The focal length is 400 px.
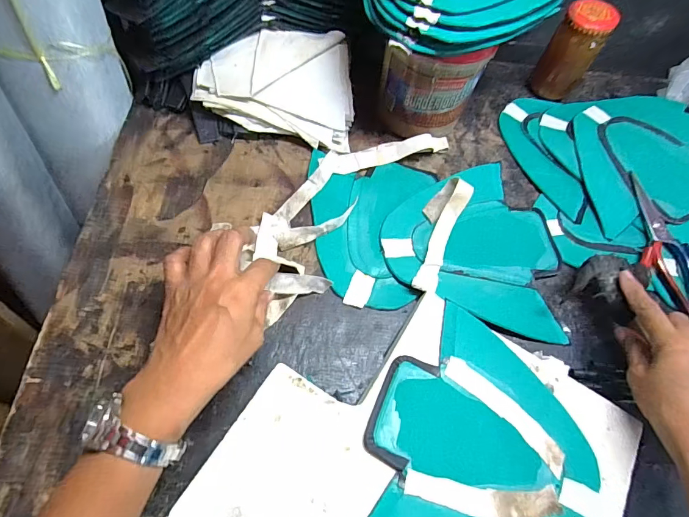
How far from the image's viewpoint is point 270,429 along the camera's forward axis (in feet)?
1.034

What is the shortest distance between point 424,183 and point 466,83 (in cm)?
11.5

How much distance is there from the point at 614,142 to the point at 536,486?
16.74 inches

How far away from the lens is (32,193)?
459 millimetres

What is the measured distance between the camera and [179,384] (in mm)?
260

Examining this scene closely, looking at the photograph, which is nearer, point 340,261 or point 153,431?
point 153,431

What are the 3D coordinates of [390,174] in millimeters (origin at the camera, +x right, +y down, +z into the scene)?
(55, -99, 470)

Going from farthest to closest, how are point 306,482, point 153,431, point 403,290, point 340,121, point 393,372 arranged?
point 340,121
point 403,290
point 393,372
point 306,482
point 153,431

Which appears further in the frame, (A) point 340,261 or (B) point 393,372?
(A) point 340,261

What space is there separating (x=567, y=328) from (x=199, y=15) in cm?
51.0

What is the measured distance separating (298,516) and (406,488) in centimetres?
8.3

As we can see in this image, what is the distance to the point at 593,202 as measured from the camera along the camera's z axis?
0.466 m

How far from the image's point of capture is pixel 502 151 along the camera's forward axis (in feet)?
1.675

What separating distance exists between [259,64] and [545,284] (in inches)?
15.71

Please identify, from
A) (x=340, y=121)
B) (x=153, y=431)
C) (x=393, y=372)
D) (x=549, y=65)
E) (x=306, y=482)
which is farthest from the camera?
(x=549, y=65)

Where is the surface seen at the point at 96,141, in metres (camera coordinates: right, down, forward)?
(-0.282, -0.134, 0.460)

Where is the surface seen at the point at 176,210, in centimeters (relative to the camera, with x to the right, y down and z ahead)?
(-17.9, -5.1, 42.6)

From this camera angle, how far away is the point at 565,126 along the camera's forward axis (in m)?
0.516

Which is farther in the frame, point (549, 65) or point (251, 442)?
point (549, 65)

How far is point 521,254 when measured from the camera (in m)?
0.430

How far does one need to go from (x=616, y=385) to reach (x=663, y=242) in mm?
181

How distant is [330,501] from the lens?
0.297m

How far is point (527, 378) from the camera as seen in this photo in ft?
1.152
